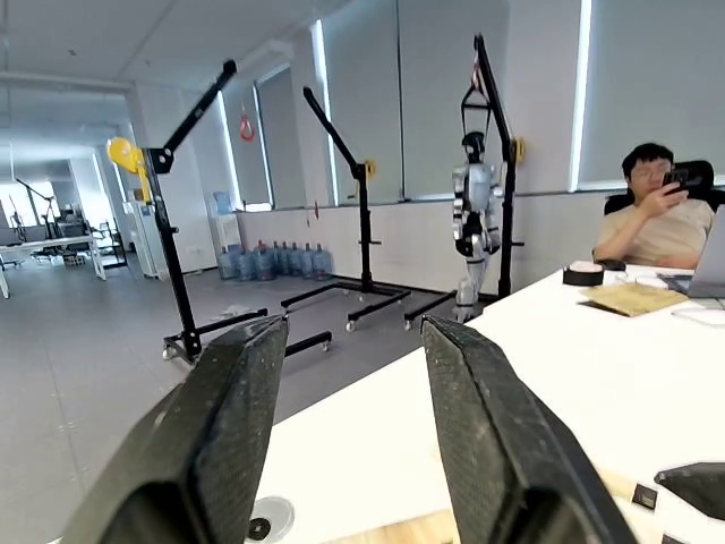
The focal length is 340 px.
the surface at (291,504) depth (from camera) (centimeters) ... 34.1
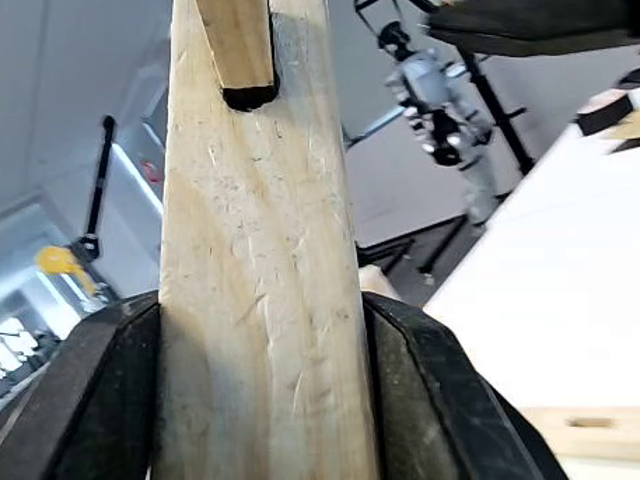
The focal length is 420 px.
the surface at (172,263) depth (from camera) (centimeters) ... 8.2
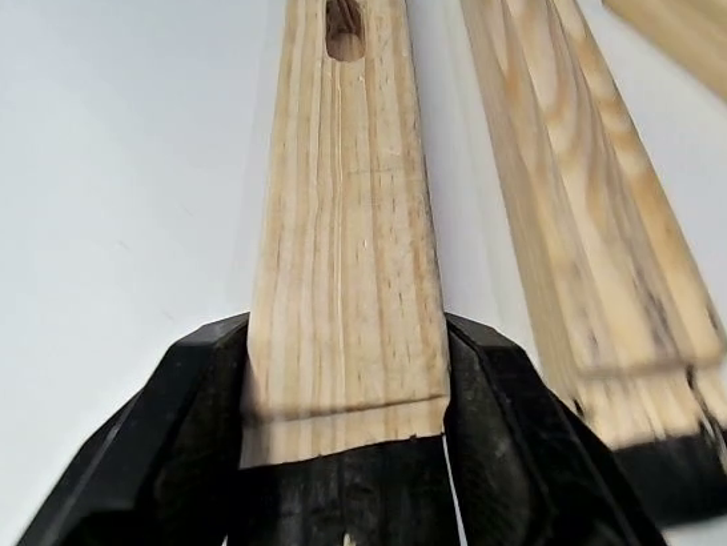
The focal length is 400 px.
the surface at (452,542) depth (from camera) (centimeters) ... 6.4
